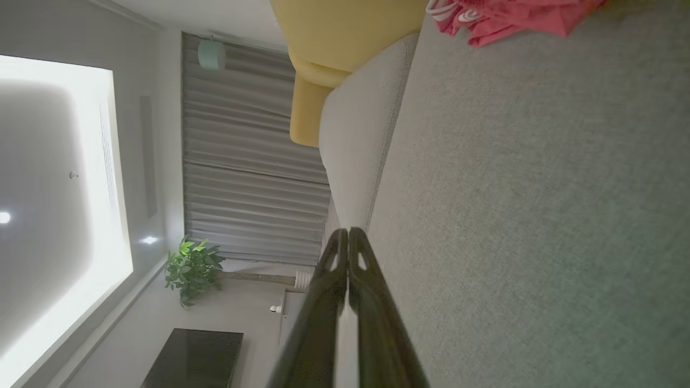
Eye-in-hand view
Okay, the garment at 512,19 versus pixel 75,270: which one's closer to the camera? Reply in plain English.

The garment at 512,19 is the nearer one.

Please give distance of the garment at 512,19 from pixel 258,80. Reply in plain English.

The distance is about 3.72 m.

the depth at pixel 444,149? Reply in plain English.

Roughly 0.23 m.

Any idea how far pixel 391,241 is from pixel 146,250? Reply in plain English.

approx 4.24 m

